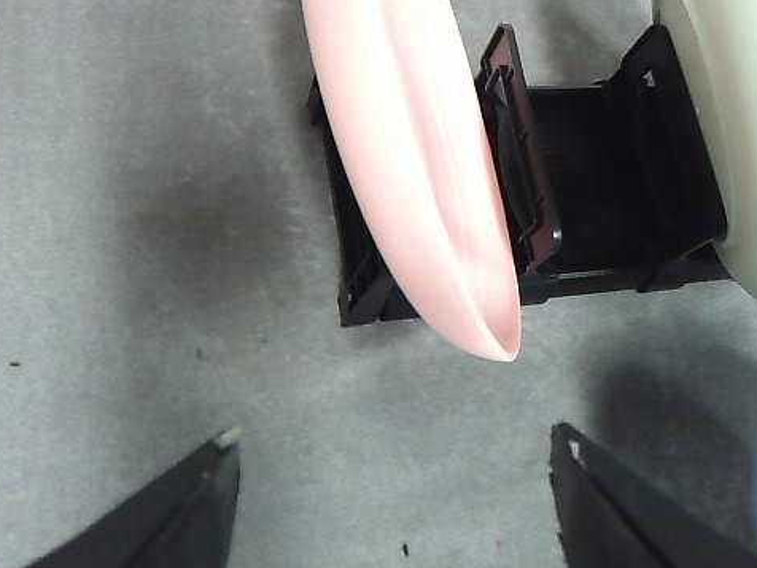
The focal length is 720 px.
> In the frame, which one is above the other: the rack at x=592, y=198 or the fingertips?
The rack at x=592, y=198.
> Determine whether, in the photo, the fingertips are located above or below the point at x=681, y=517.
Above.
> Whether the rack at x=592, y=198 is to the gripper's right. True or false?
True.
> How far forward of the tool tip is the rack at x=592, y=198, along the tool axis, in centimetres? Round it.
Approximately 27 centimetres.
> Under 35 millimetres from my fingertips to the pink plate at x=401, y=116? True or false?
False.
